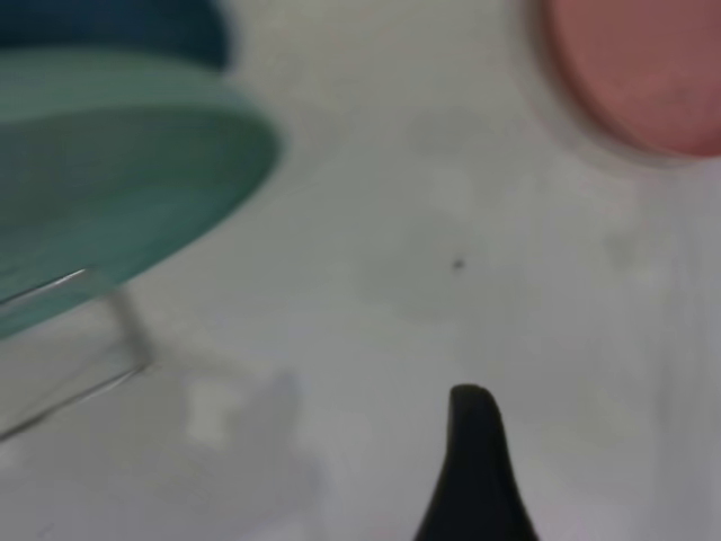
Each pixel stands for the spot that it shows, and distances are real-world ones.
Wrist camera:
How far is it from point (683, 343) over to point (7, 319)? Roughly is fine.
38cm
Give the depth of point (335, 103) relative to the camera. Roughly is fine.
37cm
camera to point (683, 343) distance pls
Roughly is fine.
44cm
